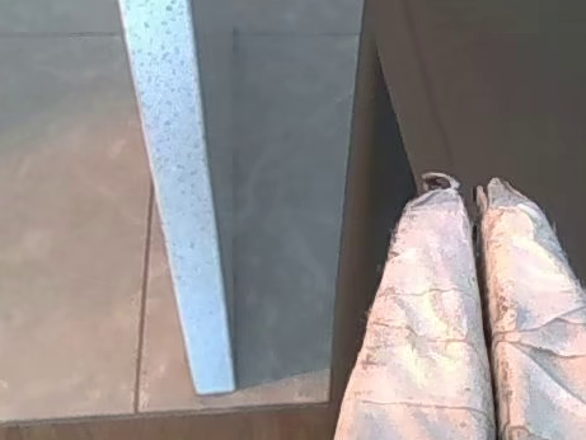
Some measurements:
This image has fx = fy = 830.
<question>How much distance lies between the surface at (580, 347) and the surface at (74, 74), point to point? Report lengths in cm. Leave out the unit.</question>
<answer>117.6</answer>
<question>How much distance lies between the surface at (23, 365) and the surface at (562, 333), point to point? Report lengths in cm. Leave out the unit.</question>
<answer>86.5</answer>
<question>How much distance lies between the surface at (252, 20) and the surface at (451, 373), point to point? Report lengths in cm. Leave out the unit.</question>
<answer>123.9</answer>
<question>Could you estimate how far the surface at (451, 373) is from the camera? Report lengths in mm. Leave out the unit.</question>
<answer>92</answer>
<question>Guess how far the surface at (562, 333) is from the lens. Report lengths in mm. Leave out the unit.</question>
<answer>96</answer>
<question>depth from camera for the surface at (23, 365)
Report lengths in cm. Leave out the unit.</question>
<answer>89.2</answer>
